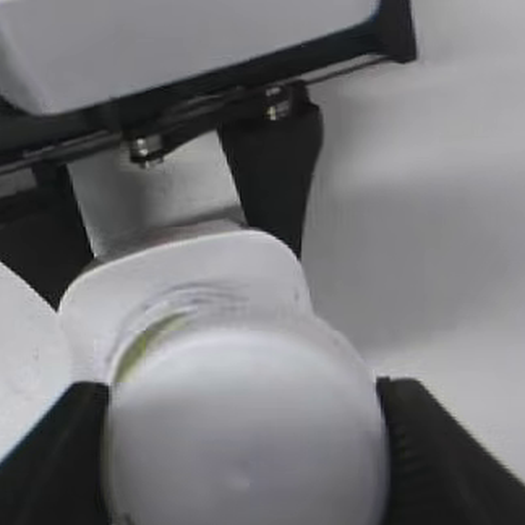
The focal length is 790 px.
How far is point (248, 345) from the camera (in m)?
0.108
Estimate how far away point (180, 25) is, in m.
0.125
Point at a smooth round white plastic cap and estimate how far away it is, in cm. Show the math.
Location: (247, 459)
Opposite edges: (104, 460), (388, 460)
Apparent size = 388 - 104 = 284 px
Real size ≈ 3.8 cm
Depth = focal length × real size / apparent size = 790 × 3.8 / 284 = 10.6 cm
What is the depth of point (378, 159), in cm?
26.9
